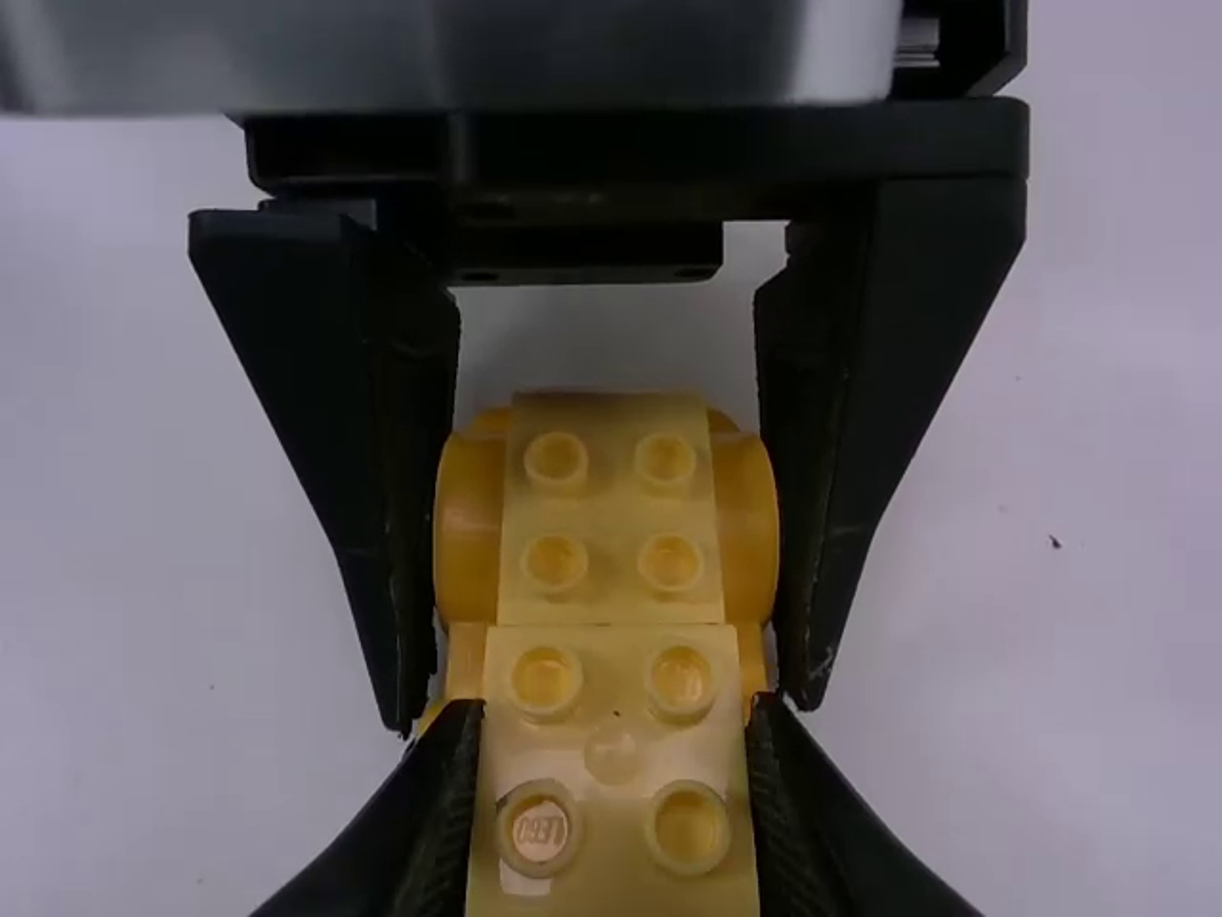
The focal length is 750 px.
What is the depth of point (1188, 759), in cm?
13.5
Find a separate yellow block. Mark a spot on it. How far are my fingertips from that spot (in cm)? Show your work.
Where the fingertips would meet: pixel (618, 742), depth ≈ 9.5 cm
Separate yellow block: pixel (613, 810), depth ≈ 8.3 cm
Forward = object depth − fingertip depth = 8.3 − 9.5 = -1.2 cm
Right of the fingertips ≈ -0.1 cm
Down from the fingertips ≈ 0.4 cm
Total distance = √(forward² + right² + down²) = √((-1.2)² + (-0.1)² + 0.4²) = 1.3 cm
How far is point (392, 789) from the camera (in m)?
0.069
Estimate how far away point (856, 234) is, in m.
0.091
